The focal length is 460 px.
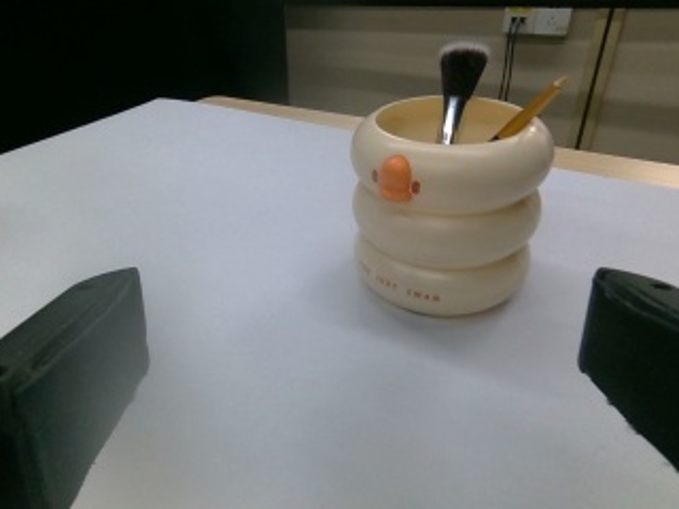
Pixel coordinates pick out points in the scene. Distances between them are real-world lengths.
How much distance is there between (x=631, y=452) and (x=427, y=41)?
1.505 metres

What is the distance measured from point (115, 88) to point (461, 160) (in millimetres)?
929

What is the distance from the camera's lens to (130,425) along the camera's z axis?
208mm

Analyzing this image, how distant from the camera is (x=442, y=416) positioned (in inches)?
8.11

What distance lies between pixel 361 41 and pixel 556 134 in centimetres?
71.4

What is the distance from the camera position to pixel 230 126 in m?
0.550

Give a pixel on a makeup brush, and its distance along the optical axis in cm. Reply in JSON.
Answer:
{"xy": [455, 88], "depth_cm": 25.6}

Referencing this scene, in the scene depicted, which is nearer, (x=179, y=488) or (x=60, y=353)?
(x=60, y=353)

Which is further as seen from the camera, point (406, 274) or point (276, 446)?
point (406, 274)

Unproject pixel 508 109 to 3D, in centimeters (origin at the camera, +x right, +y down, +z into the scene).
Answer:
(9.2, -7.9, 25.4)

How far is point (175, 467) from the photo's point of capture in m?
0.190

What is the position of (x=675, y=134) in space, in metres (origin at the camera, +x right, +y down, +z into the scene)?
(0.910, -0.325, 1.273)

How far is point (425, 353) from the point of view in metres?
0.238

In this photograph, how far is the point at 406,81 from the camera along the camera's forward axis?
5.178ft

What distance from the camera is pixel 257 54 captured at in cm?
129.0

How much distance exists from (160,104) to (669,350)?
68.8 centimetres

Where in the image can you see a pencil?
(533, 109)

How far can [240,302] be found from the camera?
278 millimetres

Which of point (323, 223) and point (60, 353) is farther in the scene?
point (323, 223)
